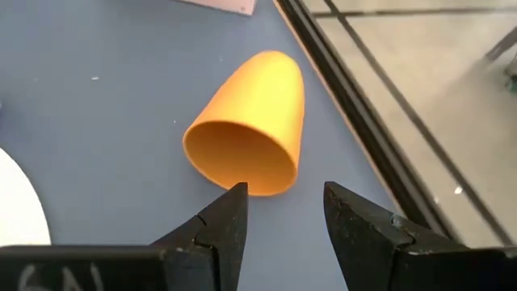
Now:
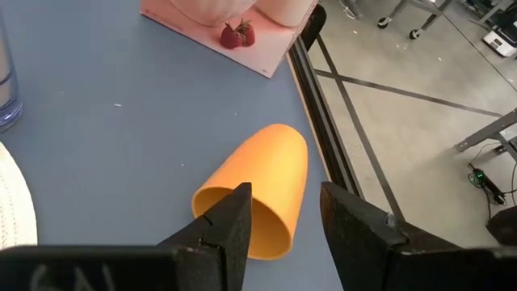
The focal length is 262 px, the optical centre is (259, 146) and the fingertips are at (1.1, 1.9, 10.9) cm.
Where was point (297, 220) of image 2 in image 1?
[299, 149]
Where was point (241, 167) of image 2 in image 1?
[232, 98]
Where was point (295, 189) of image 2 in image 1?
[294, 116]
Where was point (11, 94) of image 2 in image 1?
out of view
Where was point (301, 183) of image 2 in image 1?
[300, 109]
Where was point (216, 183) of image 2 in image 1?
[206, 118]
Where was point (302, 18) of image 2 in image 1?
out of view
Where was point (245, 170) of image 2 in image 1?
[237, 100]
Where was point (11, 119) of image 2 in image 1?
out of view
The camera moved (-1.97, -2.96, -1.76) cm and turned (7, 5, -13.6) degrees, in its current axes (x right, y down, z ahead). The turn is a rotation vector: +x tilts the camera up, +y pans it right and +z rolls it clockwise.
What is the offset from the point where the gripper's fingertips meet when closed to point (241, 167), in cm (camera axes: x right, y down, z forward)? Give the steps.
In image 1: (232, 98)
Lens distortion: small
Corrected for the turn = (232, 98) rotated by (-7, -5, 13.6) degrees = (218, 122)
Shift in y = 122 − 167 = -45 px
Pixels from centre = 122 − 146 = -24 px
Depth = (focal length × move down − pixels from centre × move ahead) ÷ shift = (262 × (-2.96) − (-24) × (-1.76)) ÷ (-45) = (-775.52 − 42.24) ÷ (-45) = -817.76 ÷ (-45) = 18.2 cm
Right of the camera = (x − centre x) × depth ÷ focal length = (241 − 259) × 18.2 ÷ 262 = -1.3 cm
Down from the camera = (y − centre y) × depth ÷ focal length = (167 − 146) × 18.2 ÷ 262 = 1.5 cm
From the fingertips = (right, down, depth) − fingertips = (-1.3, 1.5, 18.2) − (1.1, 1.9, 10.9) = (-2.4, -0.4, 7.3) cm
Between the fingers? no
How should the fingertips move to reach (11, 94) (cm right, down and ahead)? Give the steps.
In image 1: out of view, so can't triangulate
Estimated depth ≈ 19.0 cm
Right of the camera ≈ -18.2 cm
Down from the camera ≈ -3.9 cm
From the fingertips = (right, down, depth) − fingertips = (-18.2, -3.9, 19.0) − (1.1, 1.9, 10.9) = (-19.3, -5.8, 8.1) cm
Between the fingers? no
